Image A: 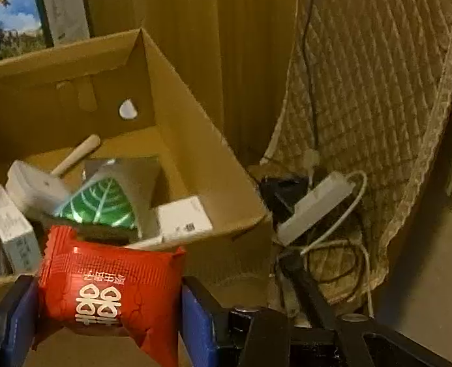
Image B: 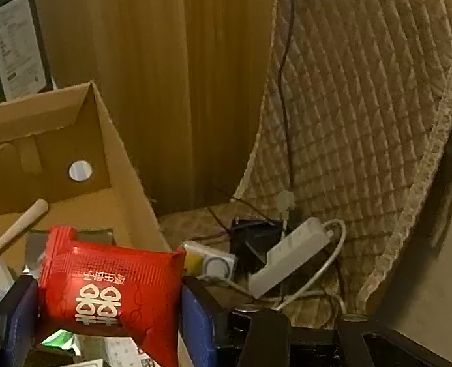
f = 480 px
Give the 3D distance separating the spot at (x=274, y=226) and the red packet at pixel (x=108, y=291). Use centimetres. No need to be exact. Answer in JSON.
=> {"answer_cm": 79}
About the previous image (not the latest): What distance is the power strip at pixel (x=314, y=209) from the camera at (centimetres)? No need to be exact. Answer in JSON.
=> {"answer_cm": 85}
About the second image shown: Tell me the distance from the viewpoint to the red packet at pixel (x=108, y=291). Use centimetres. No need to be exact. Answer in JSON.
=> {"answer_cm": 13}
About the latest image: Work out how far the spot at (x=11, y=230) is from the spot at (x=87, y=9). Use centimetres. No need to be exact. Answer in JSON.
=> {"answer_cm": 47}
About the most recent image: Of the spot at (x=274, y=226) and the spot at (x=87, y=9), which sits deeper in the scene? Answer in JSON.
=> {"answer": "spot at (x=274, y=226)"}
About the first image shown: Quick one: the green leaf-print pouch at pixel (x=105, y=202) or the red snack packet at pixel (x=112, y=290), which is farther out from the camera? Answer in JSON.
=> {"answer": "green leaf-print pouch"}
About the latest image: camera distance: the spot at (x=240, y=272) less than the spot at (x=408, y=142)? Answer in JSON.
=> {"answer": false}
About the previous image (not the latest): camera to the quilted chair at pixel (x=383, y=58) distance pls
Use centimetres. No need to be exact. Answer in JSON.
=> {"answer_cm": 75}
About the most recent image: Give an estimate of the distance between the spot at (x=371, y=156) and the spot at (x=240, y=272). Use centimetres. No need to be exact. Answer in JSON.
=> {"answer_cm": 31}
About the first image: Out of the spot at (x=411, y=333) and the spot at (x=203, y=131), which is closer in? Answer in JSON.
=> {"answer": "spot at (x=203, y=131)"}
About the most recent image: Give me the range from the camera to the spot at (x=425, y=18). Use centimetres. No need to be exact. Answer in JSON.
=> {"answer_cm": 55}
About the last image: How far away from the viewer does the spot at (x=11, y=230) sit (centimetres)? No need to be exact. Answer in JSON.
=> {"answer_cm": 46}
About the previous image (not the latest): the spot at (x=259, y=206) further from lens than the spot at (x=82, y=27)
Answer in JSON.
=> {"answer": false}
